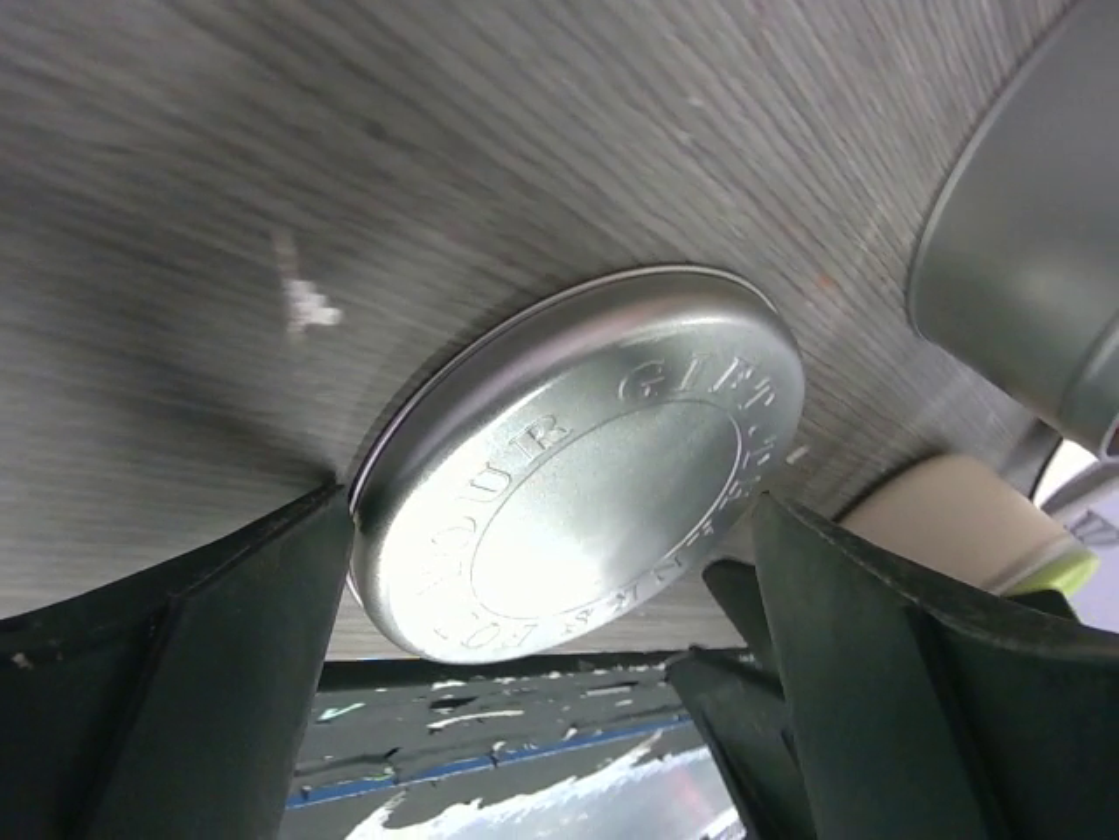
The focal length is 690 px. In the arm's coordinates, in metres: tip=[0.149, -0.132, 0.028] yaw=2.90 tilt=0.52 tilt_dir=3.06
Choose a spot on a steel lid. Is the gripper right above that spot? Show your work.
Steel lid: at (588, 447)
Spot straight below the gripper: (535, 480)
Gap right in the picture ≈ 0.012 m
Gap up in the picture ≈ 0.005 m
Picture right, in the arm's axes = (cos(yaw), sin(yaw)) = (cos(2.90), sin(2.90)) = (-0.971, 0.239)
Picture up, in the arm's axes = (-sin(yaw), cos(yaw)) = (-0.239, -0.971)
Move = gap right * picture right + gap up * picture up = 0.012 * (-0.971, 0.239) + 0.005 * (-0.239, -0.971) = (-0.013, -0.002) m
Goal = tip + move = (0.149, -0.132) + (-0.013, -0.002) = (0.136, -0.134) m
Length of the move = sqrt((-0.013)^2 + (-0.002)^2) = 0.013 m
Lined up (within 0.02 m)? 0.013 < 0.02, so yes
